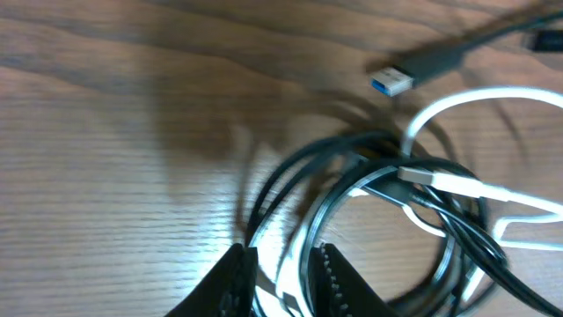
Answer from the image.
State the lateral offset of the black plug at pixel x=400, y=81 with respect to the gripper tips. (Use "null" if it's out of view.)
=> right: 2.0 in
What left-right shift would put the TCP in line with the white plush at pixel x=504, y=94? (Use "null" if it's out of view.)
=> null
